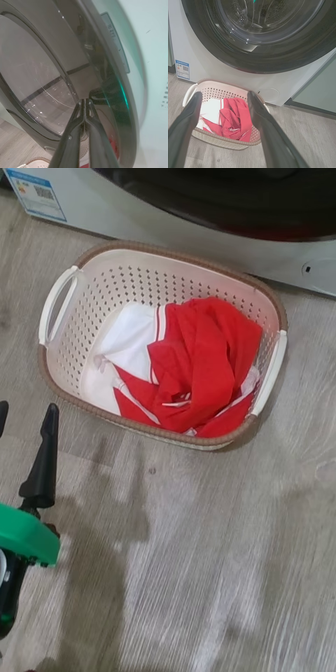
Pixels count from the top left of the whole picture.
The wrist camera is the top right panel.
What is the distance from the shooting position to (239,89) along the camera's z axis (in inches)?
20.57

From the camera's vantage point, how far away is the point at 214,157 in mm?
412

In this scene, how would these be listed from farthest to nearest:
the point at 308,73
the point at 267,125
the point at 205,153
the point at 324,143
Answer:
the point at 324,143 → the point at 308,73 → the point at 205,153 → the point at 267,125

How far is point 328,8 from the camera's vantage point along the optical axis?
353mm

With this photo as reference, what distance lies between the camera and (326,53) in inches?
16.68

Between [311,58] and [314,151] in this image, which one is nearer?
[311,58]

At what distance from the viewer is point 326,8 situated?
0.355m

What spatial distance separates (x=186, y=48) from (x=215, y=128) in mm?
369

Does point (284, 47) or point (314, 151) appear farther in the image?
point (314, 151)

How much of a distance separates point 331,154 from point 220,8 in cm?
85.1

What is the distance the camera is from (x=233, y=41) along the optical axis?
417 millimetres

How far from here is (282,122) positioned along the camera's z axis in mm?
671

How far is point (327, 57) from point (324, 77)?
0.115 meters

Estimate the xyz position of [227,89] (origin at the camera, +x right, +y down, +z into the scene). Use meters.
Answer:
(-0.112, 0.025, 0.522)

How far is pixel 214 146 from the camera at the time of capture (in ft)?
1.448

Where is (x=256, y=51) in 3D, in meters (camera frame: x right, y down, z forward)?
(0.013, -0.121, 0.434)

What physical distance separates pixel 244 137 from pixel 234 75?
0.282 meters
